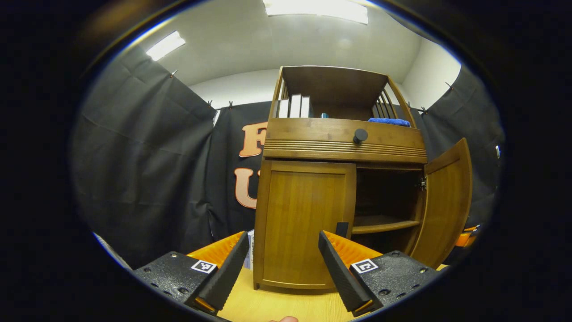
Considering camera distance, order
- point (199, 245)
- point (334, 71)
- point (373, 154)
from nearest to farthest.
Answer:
point (373, 154) → point (334, 71) → point (199, 245)

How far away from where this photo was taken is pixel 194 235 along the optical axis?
769mm

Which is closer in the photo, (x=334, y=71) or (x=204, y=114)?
(x=334, y=71)

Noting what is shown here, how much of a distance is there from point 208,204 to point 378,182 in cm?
117.3

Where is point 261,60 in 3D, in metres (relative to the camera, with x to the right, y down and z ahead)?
(-0.384, -1.941, 1.764)

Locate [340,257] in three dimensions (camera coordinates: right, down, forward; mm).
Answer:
(47, 89, 88)

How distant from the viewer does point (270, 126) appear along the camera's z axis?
452 mm

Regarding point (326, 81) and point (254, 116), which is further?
point (254, 116)

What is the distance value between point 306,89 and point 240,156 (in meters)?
0.718

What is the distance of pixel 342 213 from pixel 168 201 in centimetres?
93.4

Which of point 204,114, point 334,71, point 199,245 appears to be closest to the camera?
point 334,71

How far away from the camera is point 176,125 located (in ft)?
2.436

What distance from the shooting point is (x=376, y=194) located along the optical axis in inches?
25.08

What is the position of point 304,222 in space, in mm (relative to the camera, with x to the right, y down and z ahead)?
(56, 188, 365)

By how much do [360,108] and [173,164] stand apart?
1294mm

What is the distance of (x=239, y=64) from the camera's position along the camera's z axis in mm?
1841

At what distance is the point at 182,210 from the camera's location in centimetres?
74.3

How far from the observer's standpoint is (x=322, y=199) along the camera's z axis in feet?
1.226

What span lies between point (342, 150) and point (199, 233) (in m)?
1.107

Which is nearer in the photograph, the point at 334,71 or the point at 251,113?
the point at 334,71

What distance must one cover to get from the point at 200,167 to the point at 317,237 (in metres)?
1.008

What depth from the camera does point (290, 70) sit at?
1.970 ft

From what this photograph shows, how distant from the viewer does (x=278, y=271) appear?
0.339 meters
